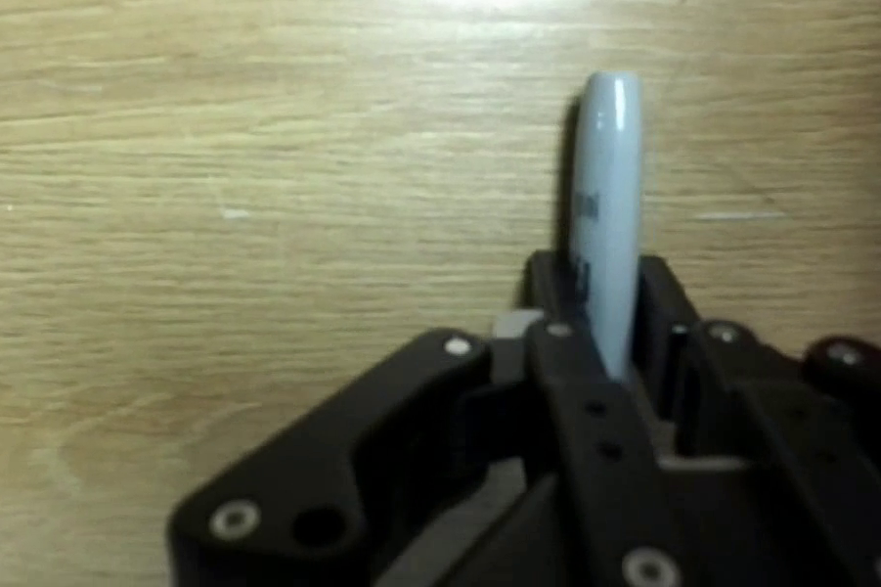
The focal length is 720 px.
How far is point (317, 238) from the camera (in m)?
0.179
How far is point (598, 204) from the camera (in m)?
0.155
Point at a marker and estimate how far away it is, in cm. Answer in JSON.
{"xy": [606, 176], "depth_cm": 15.5}
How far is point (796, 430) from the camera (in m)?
0.095
